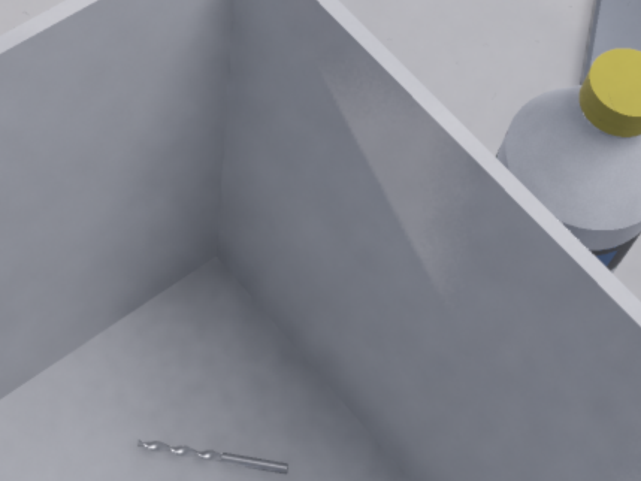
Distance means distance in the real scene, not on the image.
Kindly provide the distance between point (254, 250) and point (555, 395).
17.9 cm
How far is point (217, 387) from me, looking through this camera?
53.3 cm
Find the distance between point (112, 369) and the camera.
53.2 cm
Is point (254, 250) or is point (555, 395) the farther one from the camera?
point (254, 250)
